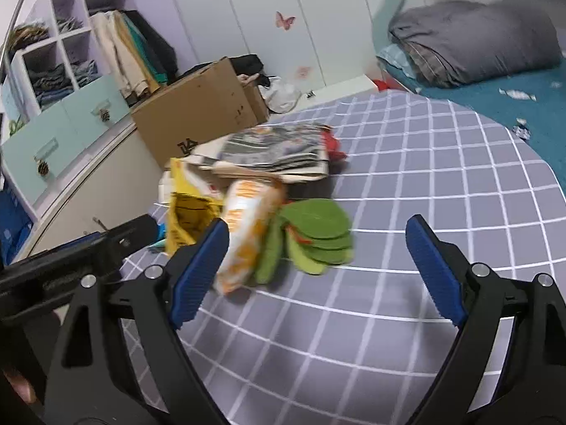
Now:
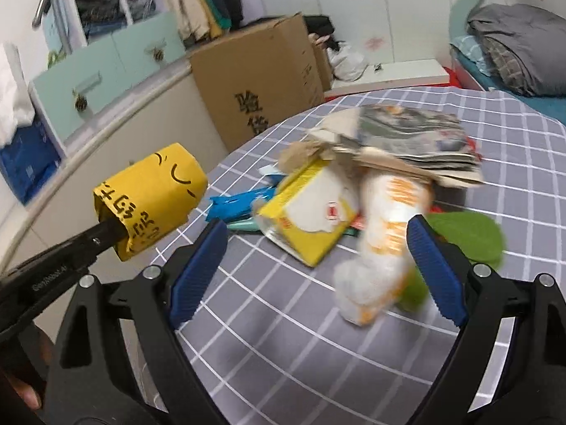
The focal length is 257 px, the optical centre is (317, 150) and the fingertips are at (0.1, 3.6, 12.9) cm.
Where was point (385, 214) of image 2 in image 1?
[228, 206]
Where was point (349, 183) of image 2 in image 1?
[221, 191]
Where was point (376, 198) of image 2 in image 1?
[228, 197]
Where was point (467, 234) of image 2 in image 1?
[311, 217]
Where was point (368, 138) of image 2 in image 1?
[230, 156]
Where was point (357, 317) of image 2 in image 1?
[222, 288]
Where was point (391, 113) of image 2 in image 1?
[259, 134]
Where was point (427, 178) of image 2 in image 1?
[270, 178]
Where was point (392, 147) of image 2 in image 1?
[248, 159]
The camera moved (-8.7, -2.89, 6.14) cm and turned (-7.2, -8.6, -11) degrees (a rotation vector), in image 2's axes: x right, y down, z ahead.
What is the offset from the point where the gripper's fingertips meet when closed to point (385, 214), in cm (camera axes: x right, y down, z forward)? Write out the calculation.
Match in image 1: (228, 206)
Lens distortion: too large to triangulate
Estimated depth ~ 14.3 cm
Right of the camera ~ 4.0 cm
Down from the camera ~ 3.8 cm
Offset = (right, down, depth) - fingertips = (4.0, 3.8, 14.3) - (0.1, 3.6, 12.9) = (3.9, 0.2, 1.4) cm
Between the fingers? maybe
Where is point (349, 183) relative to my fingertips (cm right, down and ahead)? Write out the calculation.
Match in image 1: (221, 191)
Lens distortion: too large to triangulate
Estimated depth ~ 21.2 cm
Right of the camera = (x - centre x) * depth / focal length = (349 - 317) * 21.2 / 257 = 2.6 cm
Down from the camera = (y - centre y) * depth / focal length = (183 - 150) * 21.2 / 257 = 2.7 cm
Offset = (right, down, depth) - fingertips = (2.6, 2.7, 21.2) - (0.1, 3.6, 12.9) = (2.5, -0.9, 8.3) cm
Between the fingers? no
